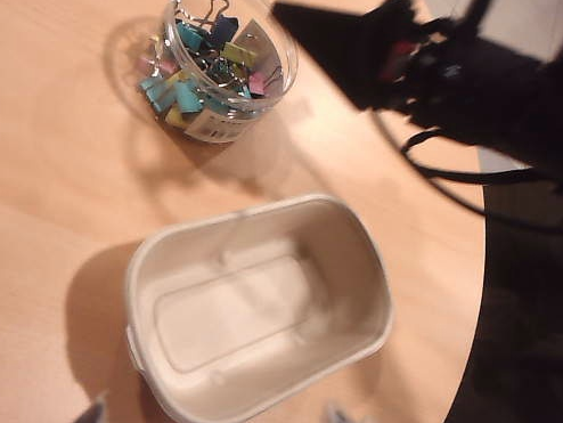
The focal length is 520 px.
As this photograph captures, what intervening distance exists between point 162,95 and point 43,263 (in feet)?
0.454

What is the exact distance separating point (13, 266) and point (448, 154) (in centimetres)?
42.8

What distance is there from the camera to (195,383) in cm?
31.3

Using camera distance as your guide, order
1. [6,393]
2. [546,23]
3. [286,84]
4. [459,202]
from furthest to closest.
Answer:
[546,23] > [459,202] > [286,84] > [6,393]

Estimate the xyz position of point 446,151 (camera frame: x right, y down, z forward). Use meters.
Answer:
(0.172, -0.063, 0.549)

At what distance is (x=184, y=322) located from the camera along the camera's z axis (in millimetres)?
326

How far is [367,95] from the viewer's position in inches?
11.66

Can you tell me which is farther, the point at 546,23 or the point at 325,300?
the point at 546,23

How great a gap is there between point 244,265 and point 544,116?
0.206 meters

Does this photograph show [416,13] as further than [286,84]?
No

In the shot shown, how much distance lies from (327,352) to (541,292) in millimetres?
468

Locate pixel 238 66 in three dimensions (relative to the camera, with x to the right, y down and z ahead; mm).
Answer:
(-30, -102, 363)

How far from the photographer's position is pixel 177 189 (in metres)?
0.359

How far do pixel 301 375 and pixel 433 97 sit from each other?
18.0 cm

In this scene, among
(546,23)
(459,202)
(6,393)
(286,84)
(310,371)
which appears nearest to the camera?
(6,393)

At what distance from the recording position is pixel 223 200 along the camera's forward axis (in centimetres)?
37.7

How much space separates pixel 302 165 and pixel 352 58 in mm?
145

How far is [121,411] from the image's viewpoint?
0.955ft

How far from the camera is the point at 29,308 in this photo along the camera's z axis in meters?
0.283

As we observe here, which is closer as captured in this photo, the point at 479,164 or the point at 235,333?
the point at 235,333

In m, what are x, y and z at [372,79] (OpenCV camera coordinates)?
(0.051, -0.074, 0.294)

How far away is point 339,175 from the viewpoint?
451 millimetres

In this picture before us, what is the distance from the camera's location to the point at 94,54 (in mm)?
358
